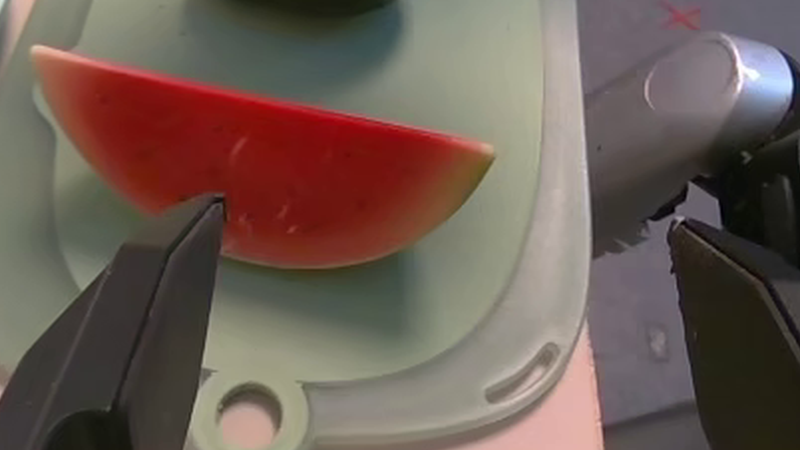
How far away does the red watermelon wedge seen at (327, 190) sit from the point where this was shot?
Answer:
7.8 inches
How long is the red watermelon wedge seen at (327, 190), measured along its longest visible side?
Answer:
4.0 inches
